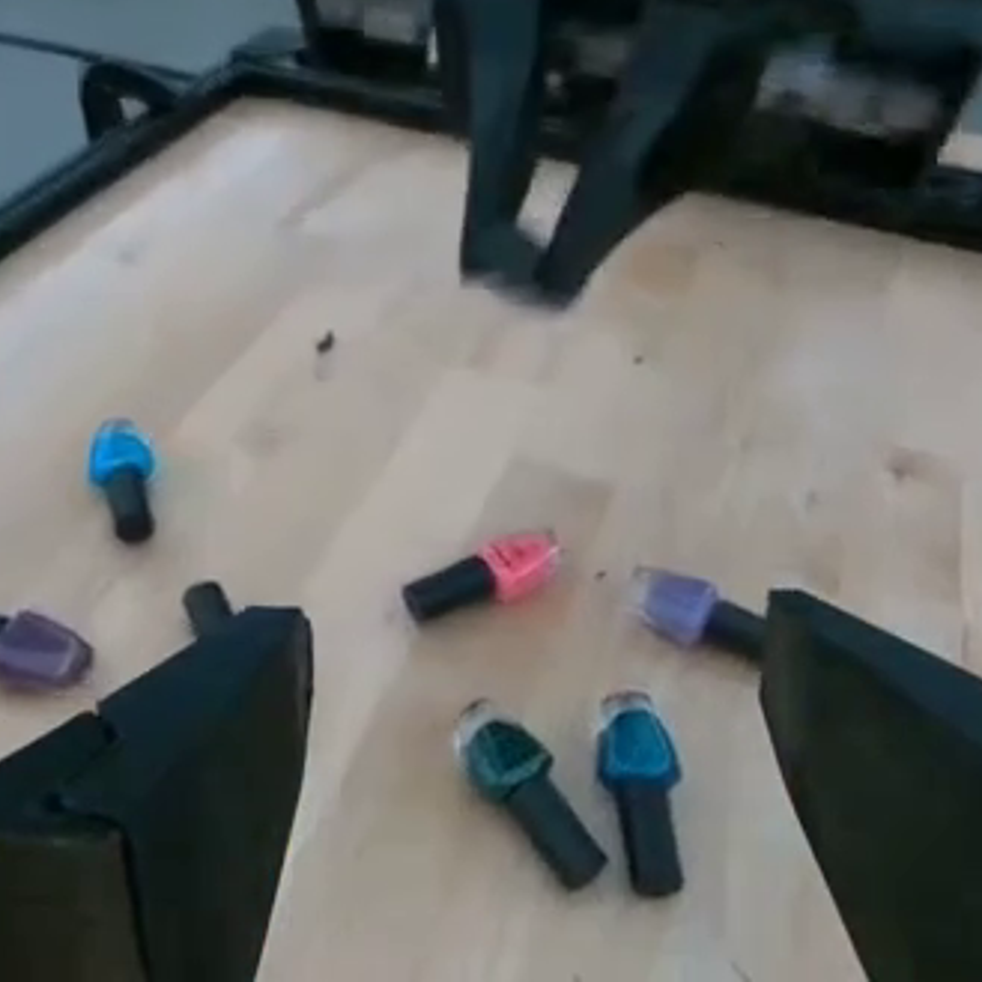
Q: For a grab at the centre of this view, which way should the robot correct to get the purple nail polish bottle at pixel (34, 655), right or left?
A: left
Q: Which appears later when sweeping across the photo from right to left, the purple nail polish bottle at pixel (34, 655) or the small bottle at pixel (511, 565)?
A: the purple nail polish bottle
